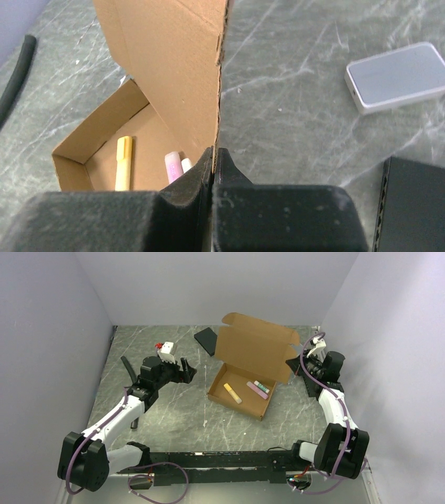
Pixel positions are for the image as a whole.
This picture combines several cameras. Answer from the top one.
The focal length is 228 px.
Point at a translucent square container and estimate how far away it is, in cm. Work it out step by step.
Location: (396, 76)
Opposite edges: (390, 50), (403, 105)
Size in pixels = √((403 − 390)² + (105 − 50)²) = 57 px
True size ≈ 7.5 cm
Distance from the camera = focal length × true size ÷ size in pixels = 228 × 7.5 ÷ 57 = 30.0 cm
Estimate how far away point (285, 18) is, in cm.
40.3
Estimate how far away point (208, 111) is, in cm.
15.3
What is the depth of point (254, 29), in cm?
41.6
